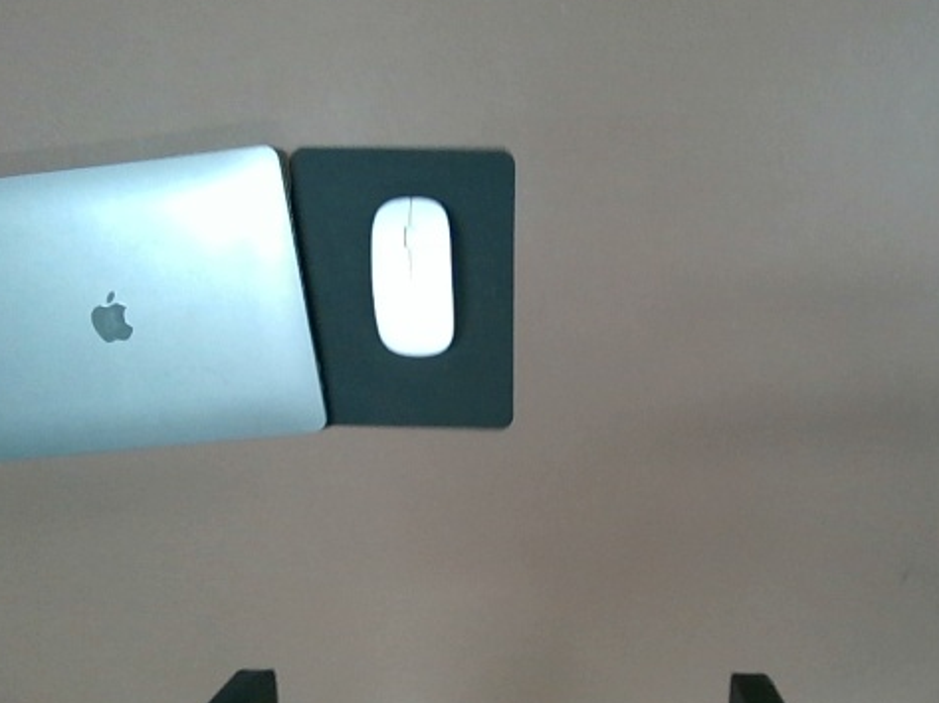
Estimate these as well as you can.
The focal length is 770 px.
> To tow the silver laptop further from the centre of the photo, which side of it should the rope be tied to, left or right?
left
> If the picture were rotated 90 degrees to the right, would the silver laptop sit below or above the mouse?
above
